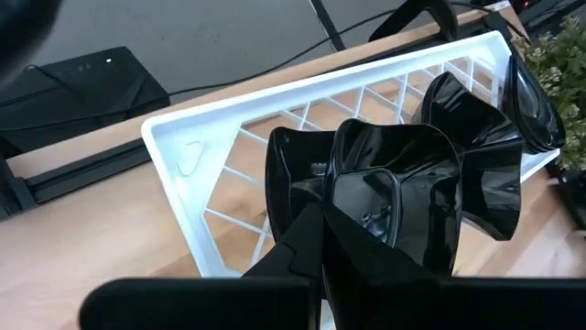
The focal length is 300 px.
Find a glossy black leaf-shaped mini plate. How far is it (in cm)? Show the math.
Location: (482, 134)
Edges: (441, 74), (517, 225)
Apparent span = sqrt((517 - 441)^2 + (225 - 74)^2) = 169 px
Actual span ≈ 10.9 cm
Distance from the camera = focal length * actual span / apparent span = 300 * 10.9 / 169 = 19.3 cm
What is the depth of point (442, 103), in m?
0.201
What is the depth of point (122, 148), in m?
0.262
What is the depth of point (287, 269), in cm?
6.1
